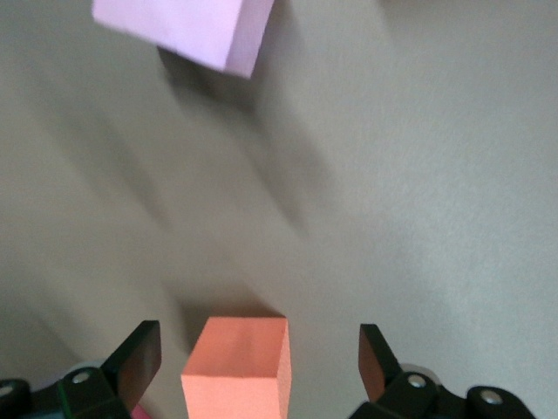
> Across and up/down, how far is the orange block at (237, 366) from where the TCP is pointing?
A. 0.7 in to the left, 1.5 in up B. 0.7 in to the left, 1.5 in down
B
> What is the projected distance from the fingertips to the orange block at (237, 366) along the approach direction?
A. 2.8 in B. 1.7 in C. 0.7 in D. 1.1 in
B
